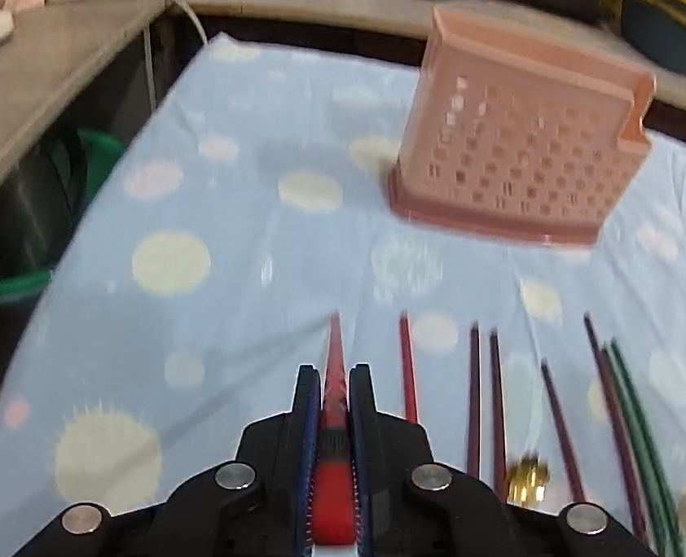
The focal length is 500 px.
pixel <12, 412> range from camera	234 mm
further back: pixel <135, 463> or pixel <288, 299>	pixel <288, 299>
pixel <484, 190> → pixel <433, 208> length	41 mm
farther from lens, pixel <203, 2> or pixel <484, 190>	pixel <203, 2>
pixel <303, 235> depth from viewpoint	345 mm
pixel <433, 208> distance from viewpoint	368 mm
